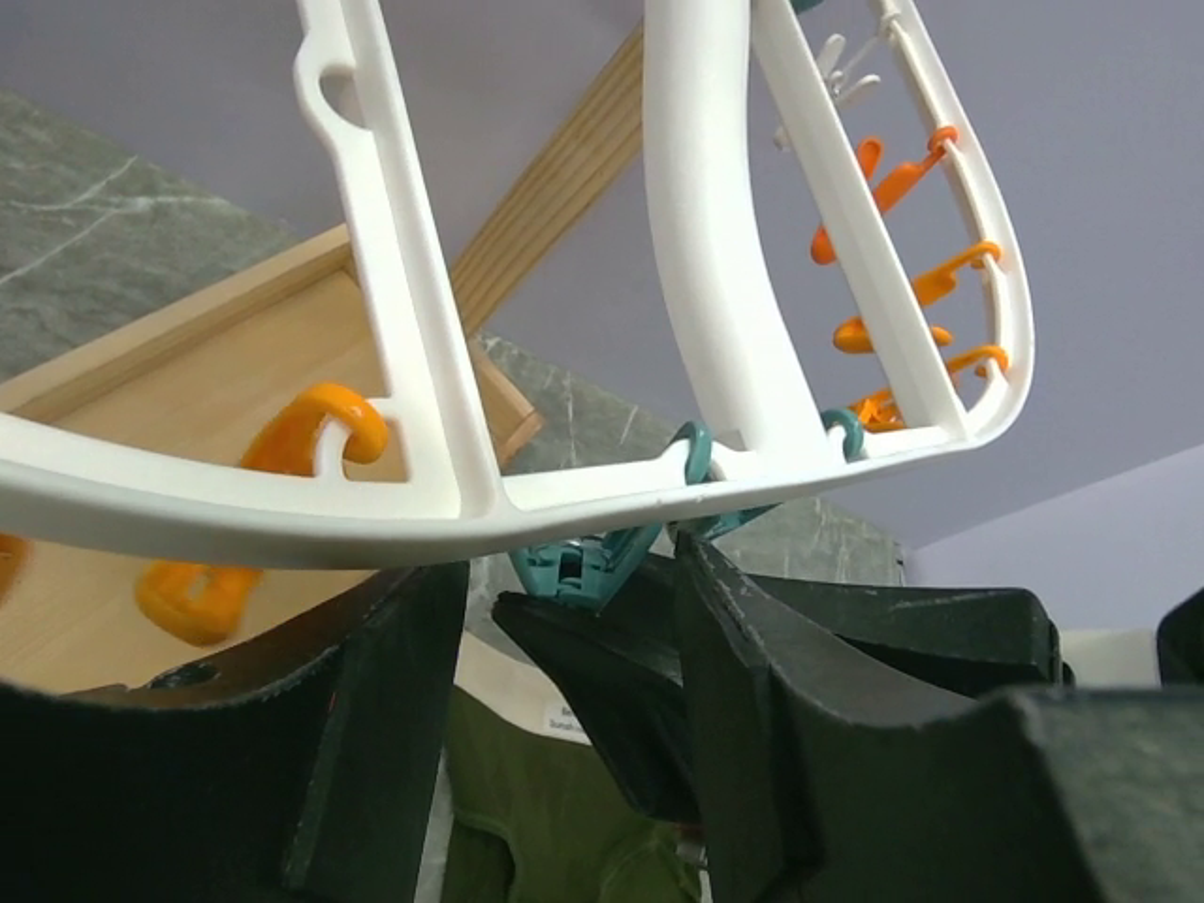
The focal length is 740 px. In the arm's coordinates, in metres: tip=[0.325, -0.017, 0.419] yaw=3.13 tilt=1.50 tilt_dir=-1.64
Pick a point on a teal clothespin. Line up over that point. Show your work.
Teal clothespin: at (574, 572)
Spot straight below the gripper: (570, 543)
Error right in the image ≈ 0.015 m
Error up in the image ≈ 0.005 m (as if seen from straight overhead; perspective puts the point's pixel below the landing spot)
Image right, in the arm's axes = (cos(yaw), sin(yaw)) = (cos(3.13), sin(3.13)) = (-1.000, 0.012)
Image up, in the arm's axes = (-sin(yaw), cos(yaw)) = (-0.012, -1.000)
Move = error right × image right + error up × image up = 0.015 × (-1.000, 0.012) + 0.005 × (-0.012, -1.000) = (-0.015, -0.005) m
Target = tip + move = (0.325, -0.017) + (-0.015, -0.005) = (0.310, -0.022) m
Distance to move = √((-0.015)² + (-0.005)²) = 0.016 m
Lined up before moving (within 0.02 m)? 0.016 < 0.02, so yes
